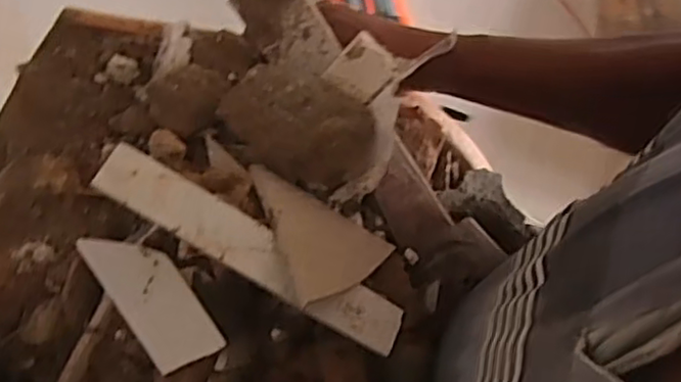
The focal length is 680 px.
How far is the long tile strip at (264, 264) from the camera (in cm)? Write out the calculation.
Endpoints: (104, 161), (396, 335)
Actual span ~ 21.8 cm
Apparent span = sqrt((396 - 104)**2 + (335 - 161)**2) = 340 px
Depth = focal length * actual span / apparent span = 680 * 21.8 / 340 = 43.6 cm
